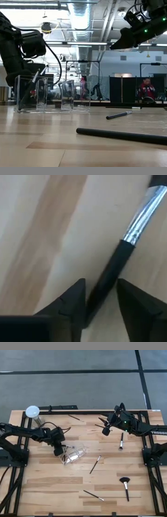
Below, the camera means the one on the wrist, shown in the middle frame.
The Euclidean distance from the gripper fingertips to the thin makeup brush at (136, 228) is 50 millimetres.
